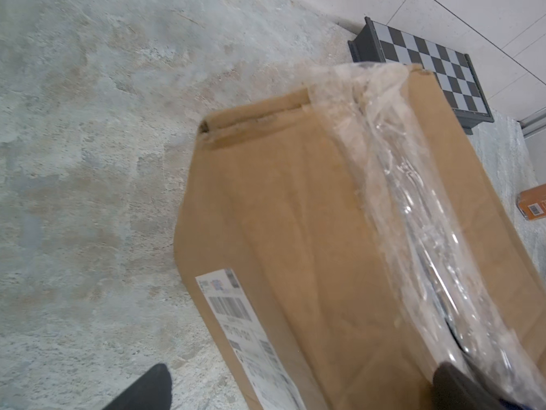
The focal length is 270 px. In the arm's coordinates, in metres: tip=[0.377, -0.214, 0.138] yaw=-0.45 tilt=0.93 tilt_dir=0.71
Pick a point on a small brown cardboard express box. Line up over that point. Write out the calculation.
Small brown cardboard express box: at (326, 355)
Spot straight below the gripper: (298, 379)
Offset right in the picture ≈ -0.002 m
Offset up in the picture ≈ 0.009 m
Picture right, in the arm's axes = (cos(yaw), sin(yaw)) = (cos(-0.45), sin(-0.45)) = (0.900, -0.435)
Picture up, in the arm's axes = (-sin(yaw), cos(yaw)) = (0.435, 0.900)
Move = offset right · picture right + offset up · picture up = -0.002 · (0.900, -0.435) + 0.009 · (0.435, 0.900) = (0.002, 0.009) m
New position = tip + move = (0.377, -0.214) + (0.002, 0.009) = (0.379, -0.205) m
Distance to move = √(0.002² + 0.009²) = 0.009 m
Lined up already (within 0.02 m)? 0.009 < 0.02, so yes
